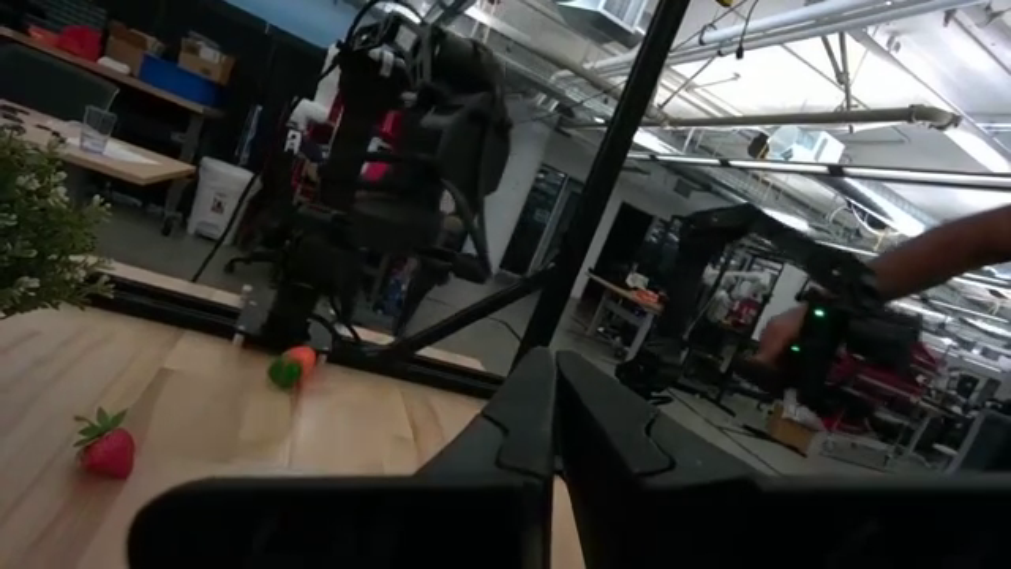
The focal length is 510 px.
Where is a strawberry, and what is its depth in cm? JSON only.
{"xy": [106, 441], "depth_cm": 37.5}
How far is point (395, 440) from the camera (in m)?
0.592
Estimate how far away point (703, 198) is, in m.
5.532
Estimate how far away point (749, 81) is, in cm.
437.9
